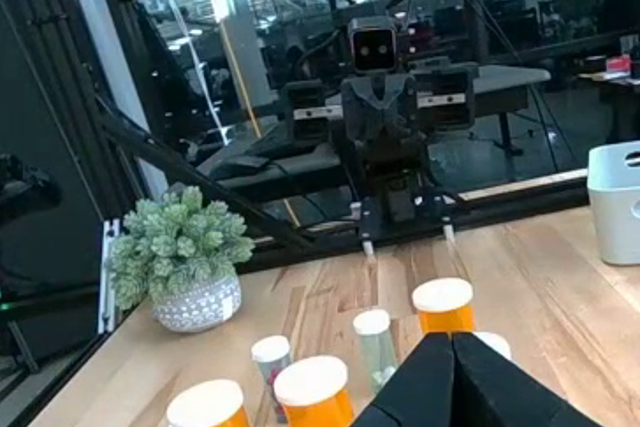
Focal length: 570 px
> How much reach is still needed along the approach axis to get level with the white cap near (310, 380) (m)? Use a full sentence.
Looking down the gripper's axis, the fingertips are behind the white cap near (310, 380) by 0.207 m.
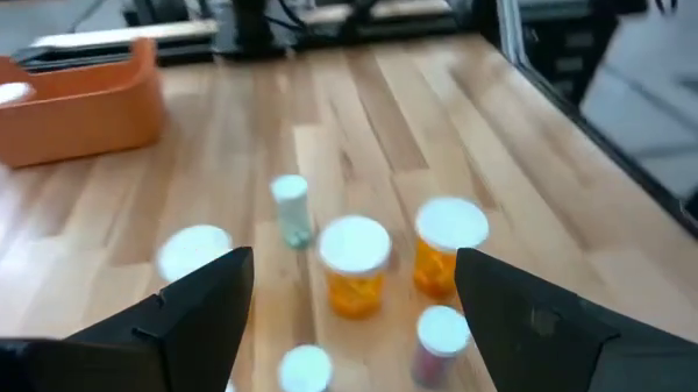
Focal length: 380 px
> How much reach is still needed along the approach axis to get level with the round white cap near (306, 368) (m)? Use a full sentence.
Looking down the gripper's axis, the fingertips are behind the round white cap near (306, 368) by 0.050 m.
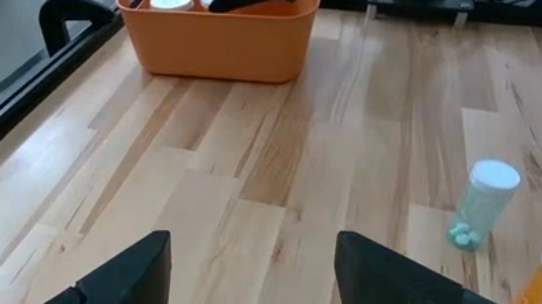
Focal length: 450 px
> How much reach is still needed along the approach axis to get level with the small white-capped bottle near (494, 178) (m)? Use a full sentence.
Looking down the gripper's axis, the fingertips are behind the small white-capped bottle near (494, 178) by 0.151 m.
